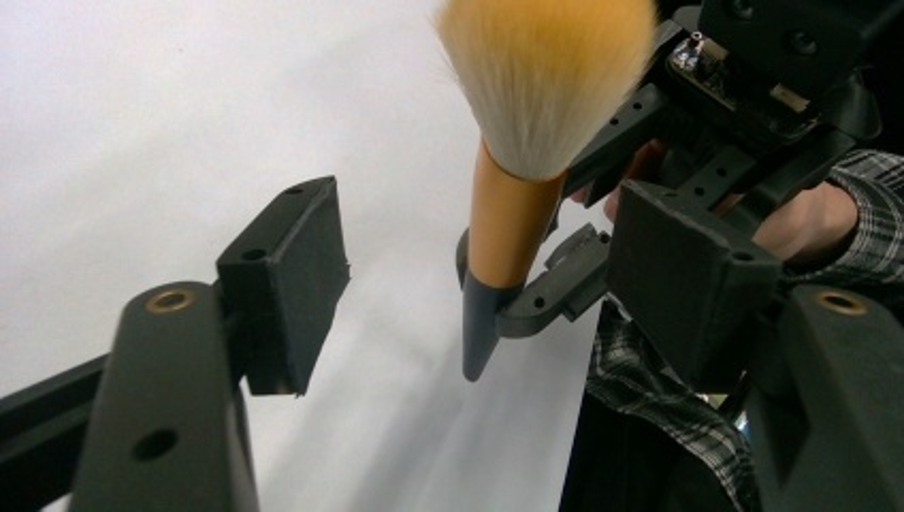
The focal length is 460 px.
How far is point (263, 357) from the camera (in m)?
0.082
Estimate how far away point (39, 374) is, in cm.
15.0
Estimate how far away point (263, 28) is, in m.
0.297
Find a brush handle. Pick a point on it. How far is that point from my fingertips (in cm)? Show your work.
Where the fingertips would meet: pixel (472, 236), depth ~ 10.8 cm
Brush handle: pixel (512, 218), depth ~ 11.2 cm
Ahead = object depth - fingertip depth = 11.2 - 10.8 = 0.4 cm
Right of the fingertips ~ 1.0 cm
Down from the fingertips ~ -0.4 cm
Straight-line distance = sqrt(ahead**2 + right**2 + down**2) = sqrt(0.4**2 + 1.0**2 + (-0.4)**2) = 1.1 cm
